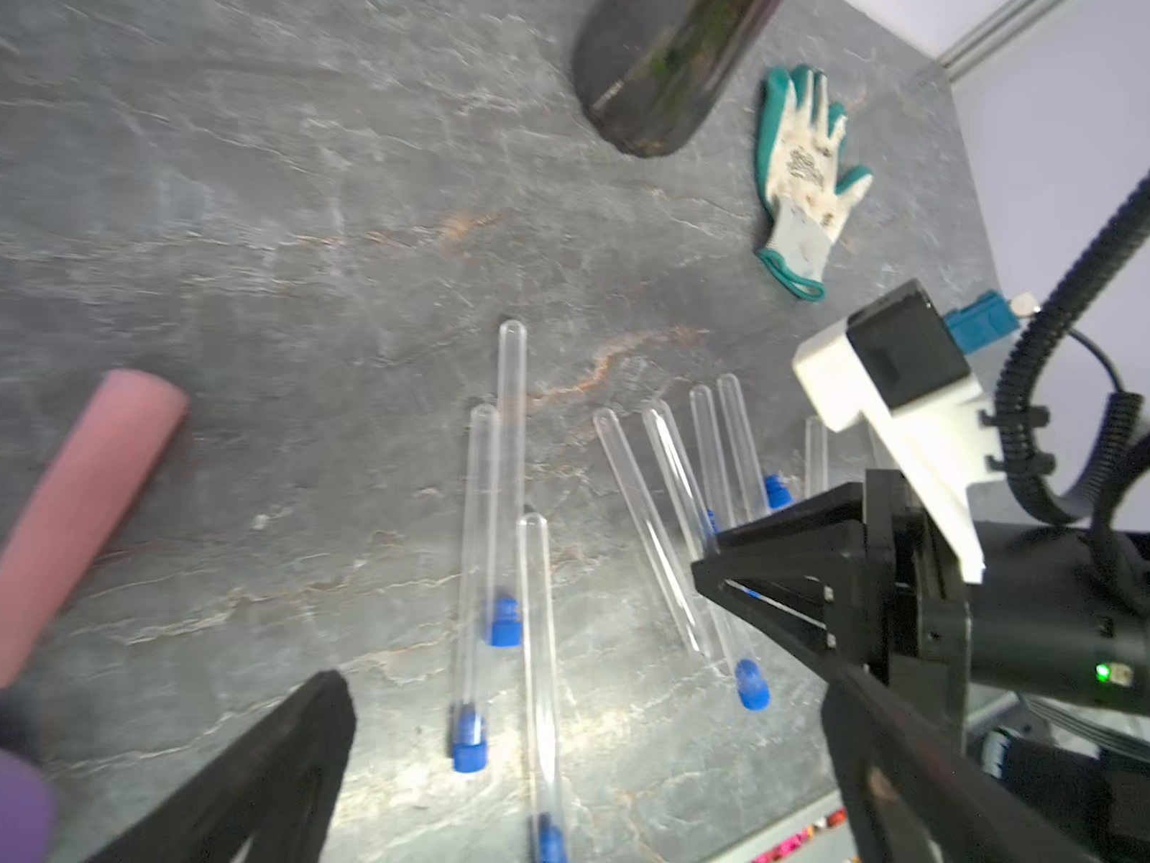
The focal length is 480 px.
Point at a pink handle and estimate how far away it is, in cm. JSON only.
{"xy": [133, 415], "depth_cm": 17.9}
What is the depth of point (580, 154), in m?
0.324
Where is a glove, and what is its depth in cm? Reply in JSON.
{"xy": [808, 202], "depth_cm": 41.3}
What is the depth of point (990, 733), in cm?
40.4
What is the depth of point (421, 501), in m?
0.237
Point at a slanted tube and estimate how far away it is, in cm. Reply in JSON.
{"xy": [478, 534], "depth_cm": 24.6}
